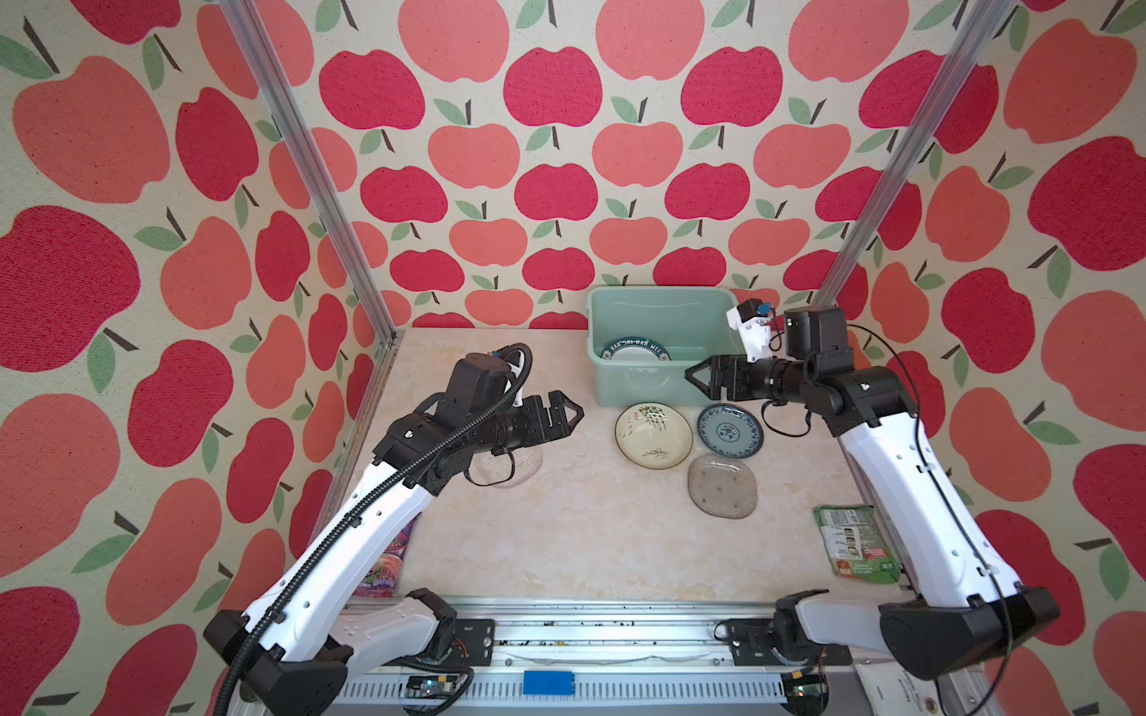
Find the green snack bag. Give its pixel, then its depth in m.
(861, 534), 0.858 m
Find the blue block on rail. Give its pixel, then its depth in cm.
(557, 682), 72.4 cm
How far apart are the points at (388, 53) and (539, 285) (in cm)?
56.0
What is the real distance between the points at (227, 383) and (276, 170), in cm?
40.4
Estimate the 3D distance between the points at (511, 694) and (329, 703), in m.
0.367
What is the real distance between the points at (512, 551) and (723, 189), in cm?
89.1
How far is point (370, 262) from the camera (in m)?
1.103
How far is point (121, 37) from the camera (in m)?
0.525
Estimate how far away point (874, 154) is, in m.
0.897
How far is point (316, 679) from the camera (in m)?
0.398
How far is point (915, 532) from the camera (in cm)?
43.0
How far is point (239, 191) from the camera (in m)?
0.720
